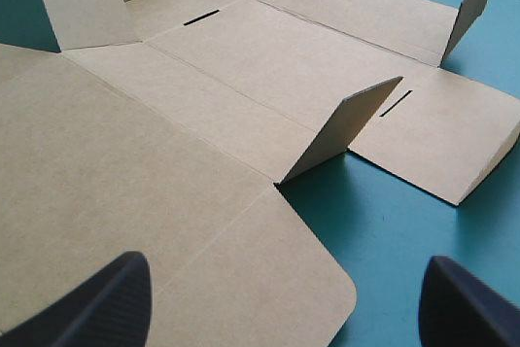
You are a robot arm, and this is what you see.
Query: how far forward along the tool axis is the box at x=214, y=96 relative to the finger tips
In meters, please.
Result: 0.357
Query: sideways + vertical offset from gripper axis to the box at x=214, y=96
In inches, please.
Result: left by 2.6; down by 1.3
